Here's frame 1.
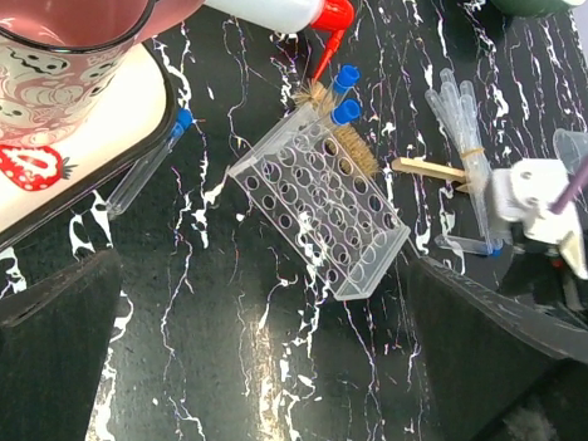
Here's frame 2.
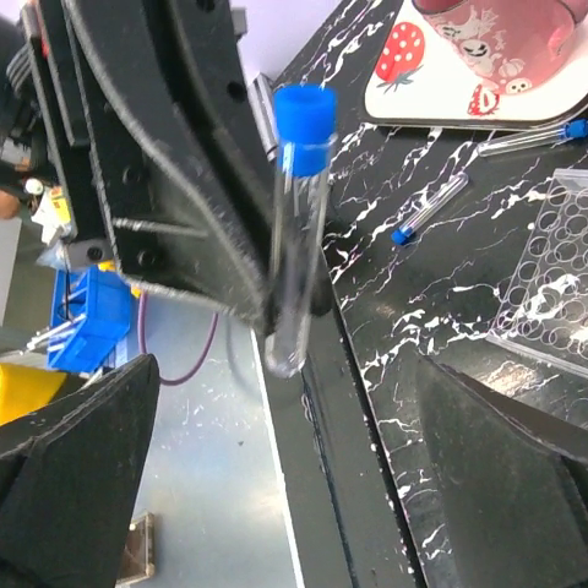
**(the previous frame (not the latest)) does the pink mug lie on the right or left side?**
Left

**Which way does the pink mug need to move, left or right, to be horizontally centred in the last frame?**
Left

